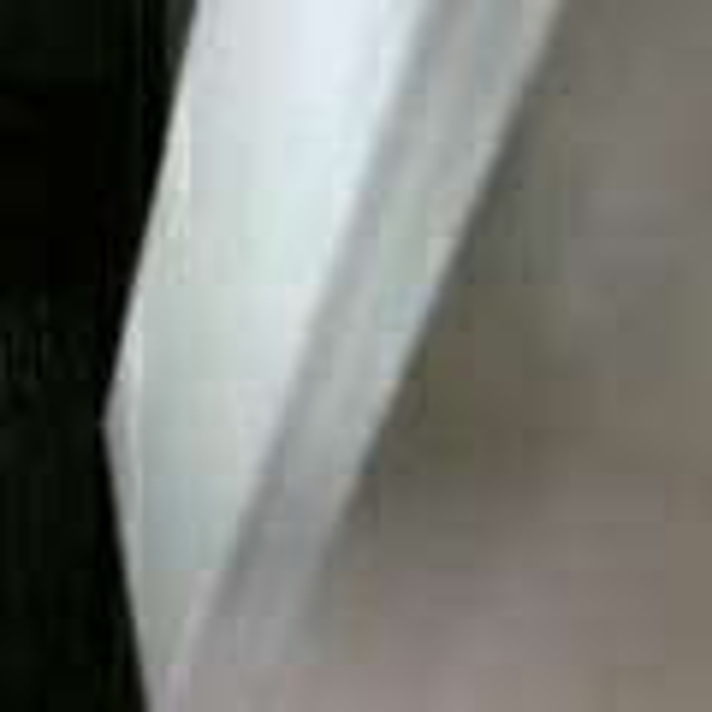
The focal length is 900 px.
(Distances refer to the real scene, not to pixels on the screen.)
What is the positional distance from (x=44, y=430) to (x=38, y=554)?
0.027m

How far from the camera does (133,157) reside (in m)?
0.126

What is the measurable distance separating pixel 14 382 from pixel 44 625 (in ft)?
0.180

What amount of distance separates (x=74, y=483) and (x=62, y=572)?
21mm

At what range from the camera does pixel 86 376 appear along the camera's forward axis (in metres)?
0.142

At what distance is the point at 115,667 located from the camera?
0.184m

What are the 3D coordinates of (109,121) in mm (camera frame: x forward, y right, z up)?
(123, -37, 35)

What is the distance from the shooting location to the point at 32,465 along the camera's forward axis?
14.7 centimetres

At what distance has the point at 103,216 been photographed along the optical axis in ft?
0.423

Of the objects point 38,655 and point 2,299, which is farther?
point 38,655

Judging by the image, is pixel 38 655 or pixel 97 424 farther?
pixel 38 655

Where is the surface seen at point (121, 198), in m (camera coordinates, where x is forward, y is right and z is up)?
(0.129, -0.037, 0.026)

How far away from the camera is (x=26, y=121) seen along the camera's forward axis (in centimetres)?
11.9

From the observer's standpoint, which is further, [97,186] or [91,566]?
[91,566]

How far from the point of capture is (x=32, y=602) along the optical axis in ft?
0.537

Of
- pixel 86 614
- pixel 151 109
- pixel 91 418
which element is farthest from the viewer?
pixel 86 614

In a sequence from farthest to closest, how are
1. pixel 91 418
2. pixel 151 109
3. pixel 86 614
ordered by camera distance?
pixel 86 614 → pixel 91 418 → pixel 151 109

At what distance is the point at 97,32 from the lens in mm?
117

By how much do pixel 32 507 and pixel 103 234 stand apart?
5.1 centimetres

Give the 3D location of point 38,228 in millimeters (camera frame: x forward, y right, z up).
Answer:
(126, -48, 22)

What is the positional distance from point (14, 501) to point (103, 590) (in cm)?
2.9

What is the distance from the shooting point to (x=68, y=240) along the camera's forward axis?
129 mm

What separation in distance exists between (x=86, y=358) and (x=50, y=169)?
0.101ft
